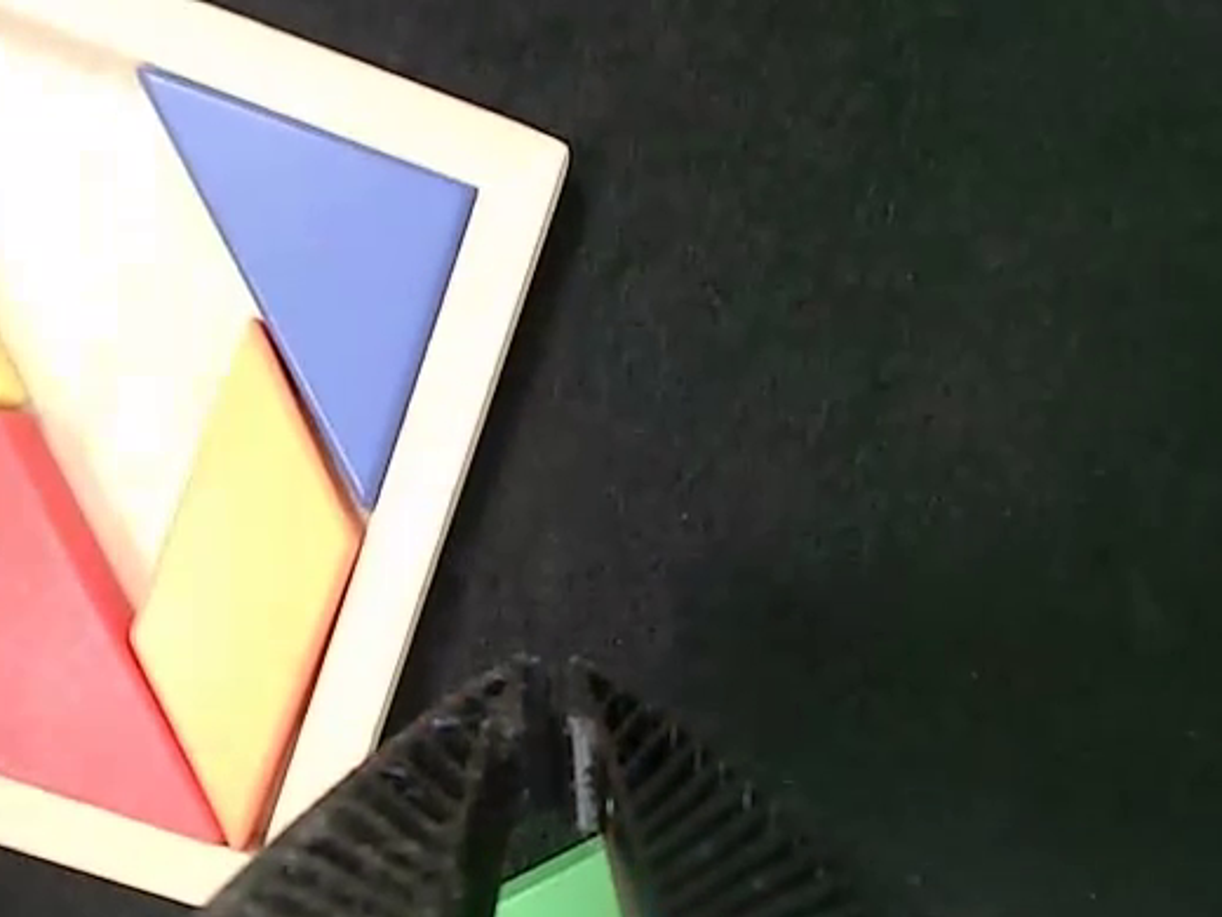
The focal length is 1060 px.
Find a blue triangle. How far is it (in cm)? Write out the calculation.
Position in the image: (344, 233)
Endpoints: (251, 290), (464, 183)
Apparent size = √((464 − 251)² + (290 − 183)²) = 238 px
Real size ≈ 3.4 cm
Distance from the camera = focal length × real size ÷ apparent size = 1060 × 3.4 ÷ 238 = 15.1 cm
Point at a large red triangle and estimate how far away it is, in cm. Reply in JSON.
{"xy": [19, 683], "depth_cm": 15.3}
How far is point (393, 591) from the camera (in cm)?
15.5
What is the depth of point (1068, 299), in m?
0.164
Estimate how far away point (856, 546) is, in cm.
16.5
